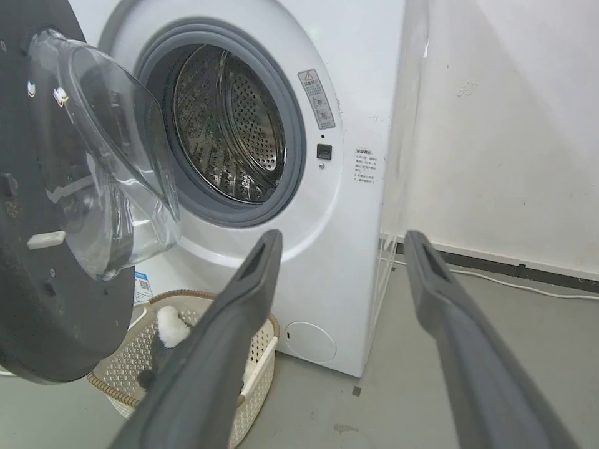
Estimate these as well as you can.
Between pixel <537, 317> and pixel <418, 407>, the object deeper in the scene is pixel <537, 317>.
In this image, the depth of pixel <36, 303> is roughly 236 millimetres.
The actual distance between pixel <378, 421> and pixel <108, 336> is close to 488 millimetres.
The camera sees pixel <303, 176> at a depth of 484 millimetres.
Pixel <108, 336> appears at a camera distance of 321 millimetres.
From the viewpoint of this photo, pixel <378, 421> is 561 millimetres away.
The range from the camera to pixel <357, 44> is 354 millimetres.
